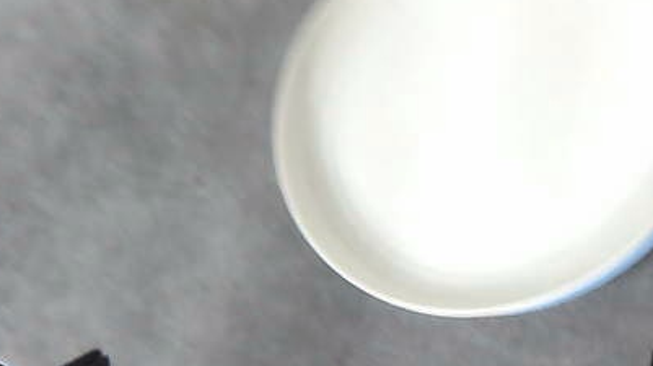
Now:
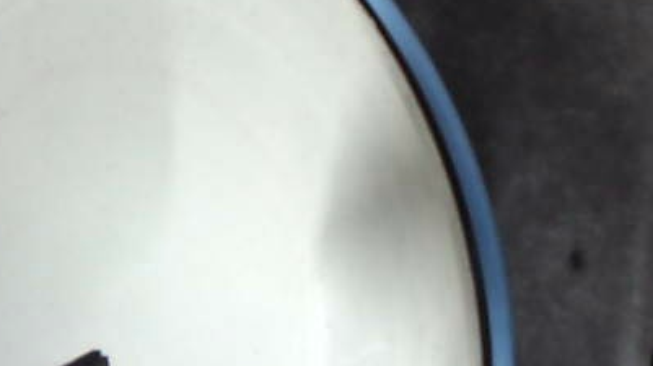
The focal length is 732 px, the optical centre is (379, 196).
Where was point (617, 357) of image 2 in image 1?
out of view
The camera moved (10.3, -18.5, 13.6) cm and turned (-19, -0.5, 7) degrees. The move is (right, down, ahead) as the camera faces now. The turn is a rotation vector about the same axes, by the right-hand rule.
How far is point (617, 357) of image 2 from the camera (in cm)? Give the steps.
Match in image 1: out of view, so can't triangulate
Depth ≈ 13.3 cm
